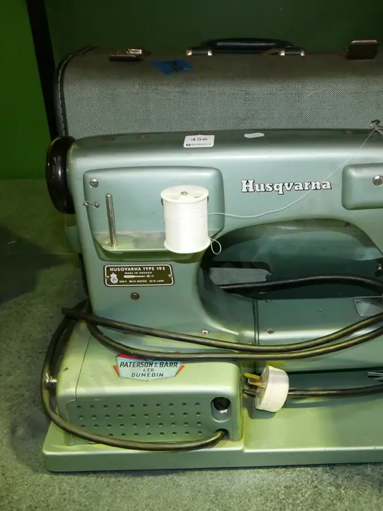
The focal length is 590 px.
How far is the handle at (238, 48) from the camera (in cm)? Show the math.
Edges: (186, 49), (303, 48)
Physical size: about 14.0 cm
Size in the image = sqrt((303 - 186)^2 + (49 - 48)^2) = 117 px
Depth = focal length * physical size / size in the image = 590 * 14.0 / 117 = 70.6 cm
